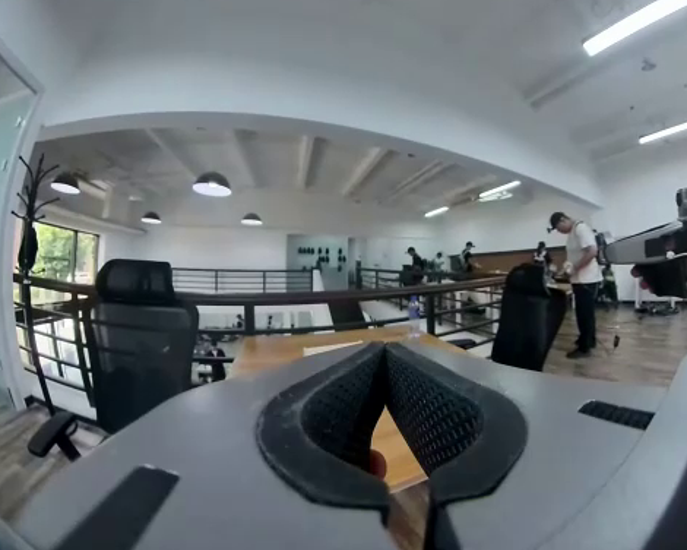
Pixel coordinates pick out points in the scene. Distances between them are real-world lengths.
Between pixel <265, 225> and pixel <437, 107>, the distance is 5.65 metres.
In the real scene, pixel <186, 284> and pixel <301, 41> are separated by 6.79 metres, point to point.
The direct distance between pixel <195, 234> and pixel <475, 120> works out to 7.19 metres.
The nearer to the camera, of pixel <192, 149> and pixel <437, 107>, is pixel <437, 107>.
